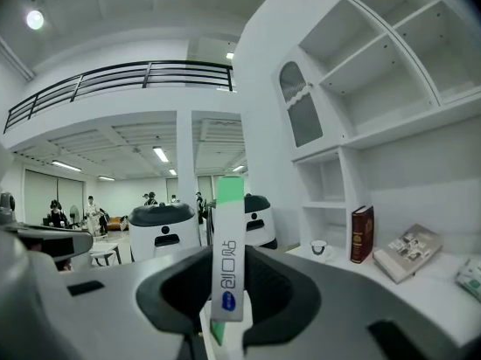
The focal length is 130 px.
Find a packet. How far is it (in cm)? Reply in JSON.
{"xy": [228, 254], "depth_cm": 9.3}
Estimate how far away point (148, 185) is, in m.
4.63
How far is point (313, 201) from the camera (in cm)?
71.9
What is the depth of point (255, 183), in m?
1.76
